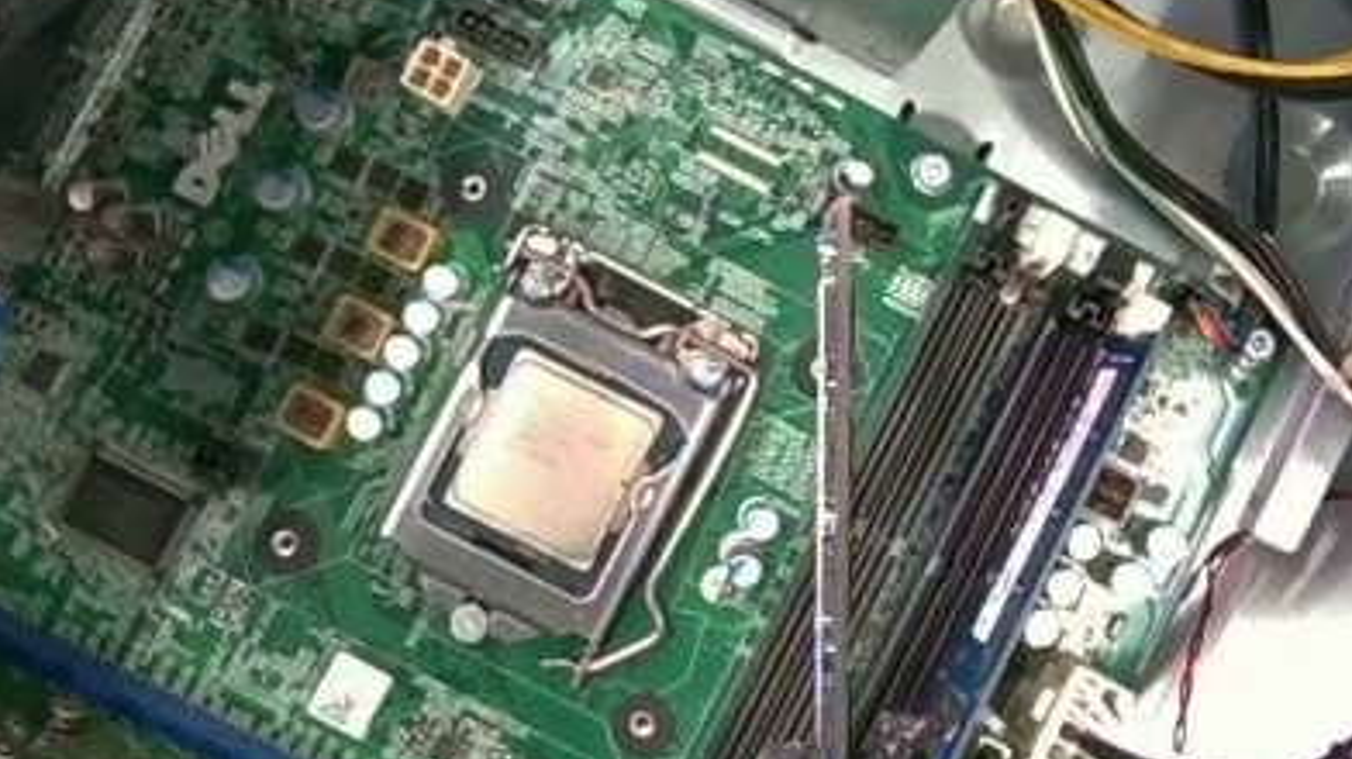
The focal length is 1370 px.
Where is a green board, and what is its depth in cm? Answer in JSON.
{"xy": [615, 122], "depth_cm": 26.5}
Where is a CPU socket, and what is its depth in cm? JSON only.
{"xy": [570, 457], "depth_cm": 25.5}
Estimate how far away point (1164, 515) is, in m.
0.265
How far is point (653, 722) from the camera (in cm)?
25.9
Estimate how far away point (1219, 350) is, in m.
0.270
